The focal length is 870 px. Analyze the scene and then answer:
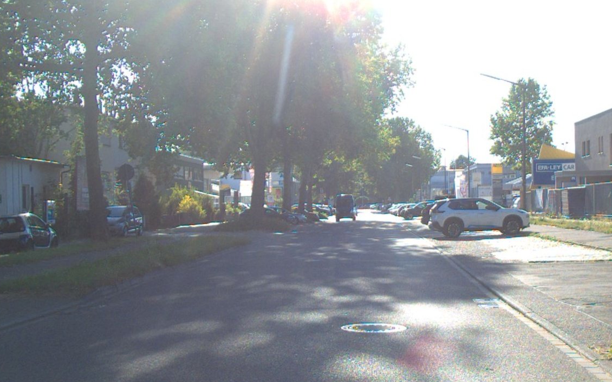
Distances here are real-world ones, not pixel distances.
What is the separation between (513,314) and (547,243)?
55.0ft

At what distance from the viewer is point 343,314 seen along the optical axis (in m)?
12.7

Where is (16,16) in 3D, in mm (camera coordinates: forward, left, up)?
(30299, 9535, 5514)

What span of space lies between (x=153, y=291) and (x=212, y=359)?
9.17 meters

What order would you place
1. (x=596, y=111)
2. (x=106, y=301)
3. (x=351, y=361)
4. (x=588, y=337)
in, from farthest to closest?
(x=596, y=111)
(x=106, y=301)
(x=588, y=337)
(x=351, y=361)

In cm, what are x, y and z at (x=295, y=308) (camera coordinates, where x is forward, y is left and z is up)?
(1355, 16, -173)

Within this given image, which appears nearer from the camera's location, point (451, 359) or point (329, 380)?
point (329, 380)

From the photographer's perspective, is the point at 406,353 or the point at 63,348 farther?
the point at 63,348

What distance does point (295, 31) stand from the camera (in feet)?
168

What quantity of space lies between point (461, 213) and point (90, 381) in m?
32.1

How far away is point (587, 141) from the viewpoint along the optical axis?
235 ft

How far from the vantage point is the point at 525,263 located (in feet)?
70.3

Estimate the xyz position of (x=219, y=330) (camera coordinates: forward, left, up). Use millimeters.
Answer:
(11361, 1101, -1704)

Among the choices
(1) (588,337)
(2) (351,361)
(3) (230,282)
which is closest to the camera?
(2) (351,361)

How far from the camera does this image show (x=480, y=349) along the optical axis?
9466 mm

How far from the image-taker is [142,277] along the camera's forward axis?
20.0 metres

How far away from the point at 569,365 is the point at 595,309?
14.1ft

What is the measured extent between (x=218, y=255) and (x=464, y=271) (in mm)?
11116

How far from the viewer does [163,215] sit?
64221 millimetres

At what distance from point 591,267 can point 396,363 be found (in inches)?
475

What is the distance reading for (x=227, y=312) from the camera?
13491 mm

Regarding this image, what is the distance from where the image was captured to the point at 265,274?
2007cm

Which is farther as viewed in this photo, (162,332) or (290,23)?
(290,23)
